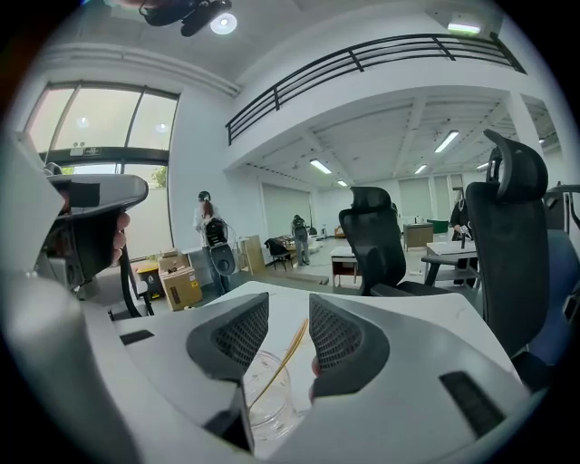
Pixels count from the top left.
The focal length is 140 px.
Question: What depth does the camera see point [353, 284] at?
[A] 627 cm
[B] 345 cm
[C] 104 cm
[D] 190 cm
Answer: D

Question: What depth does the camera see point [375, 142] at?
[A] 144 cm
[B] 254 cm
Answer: B

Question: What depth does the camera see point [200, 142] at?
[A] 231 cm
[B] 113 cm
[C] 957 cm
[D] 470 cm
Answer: A

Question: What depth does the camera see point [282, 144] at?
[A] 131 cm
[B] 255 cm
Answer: B

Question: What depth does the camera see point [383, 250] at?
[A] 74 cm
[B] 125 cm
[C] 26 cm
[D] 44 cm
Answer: A

